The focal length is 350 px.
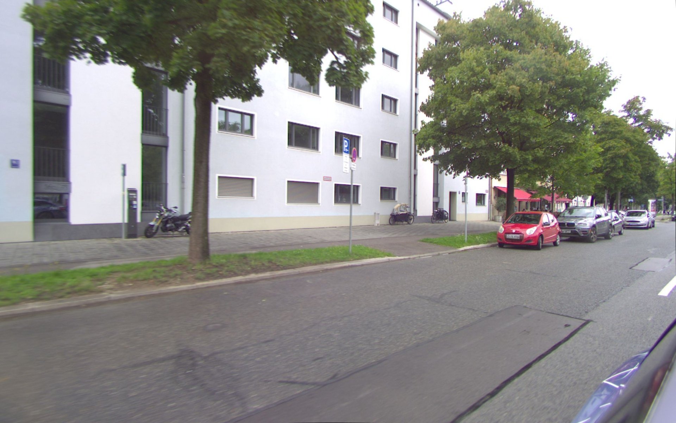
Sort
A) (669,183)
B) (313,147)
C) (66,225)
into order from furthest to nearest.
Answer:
(669,183) > (313,147) > (66,225)

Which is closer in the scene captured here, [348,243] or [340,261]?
[340,261]

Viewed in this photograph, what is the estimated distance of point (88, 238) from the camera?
1153 cm

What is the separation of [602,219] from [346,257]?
50.4 ft

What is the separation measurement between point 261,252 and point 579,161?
72.1 feet

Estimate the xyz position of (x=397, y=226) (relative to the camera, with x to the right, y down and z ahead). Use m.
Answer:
(3.74, 1.06, 20.52)

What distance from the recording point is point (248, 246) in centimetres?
1121

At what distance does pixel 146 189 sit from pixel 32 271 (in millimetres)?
7476

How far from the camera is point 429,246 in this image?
13004mm

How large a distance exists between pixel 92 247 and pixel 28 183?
349cm

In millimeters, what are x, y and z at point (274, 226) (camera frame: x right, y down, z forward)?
(-2876, 866, 17008)

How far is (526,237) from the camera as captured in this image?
1336 centimetres

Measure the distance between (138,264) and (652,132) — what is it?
42.0 meters

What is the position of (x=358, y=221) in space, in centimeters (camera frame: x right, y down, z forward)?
(154, 80, 2099)

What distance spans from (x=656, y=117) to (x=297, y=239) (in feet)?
132

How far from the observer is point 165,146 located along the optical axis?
14.2 metres

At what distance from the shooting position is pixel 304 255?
9.70 meters

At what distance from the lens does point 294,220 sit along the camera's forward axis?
1780 centimetres

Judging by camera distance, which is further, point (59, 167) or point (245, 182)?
point (245, 182)

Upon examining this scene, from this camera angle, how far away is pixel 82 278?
6.37 metres

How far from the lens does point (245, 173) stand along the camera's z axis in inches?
627

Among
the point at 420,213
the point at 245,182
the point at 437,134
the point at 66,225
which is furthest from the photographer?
the point at 420,213

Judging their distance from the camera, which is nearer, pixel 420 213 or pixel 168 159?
pixel 168 159
